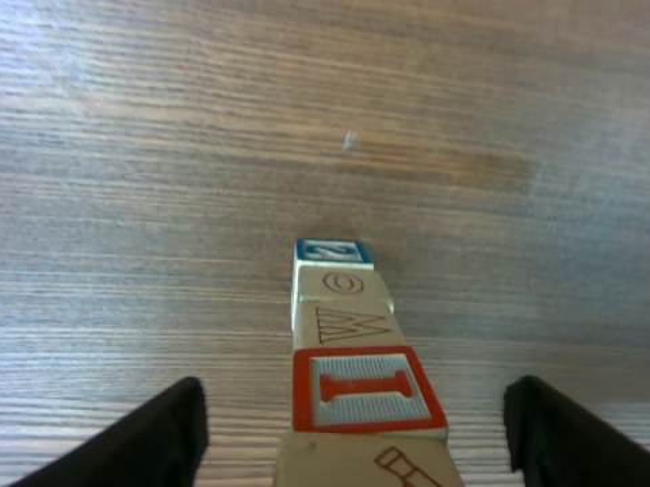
The sideways correction needed to align the end effector with the pale wooden cube at pixel (325, 459) is 0.5 cm to the left.
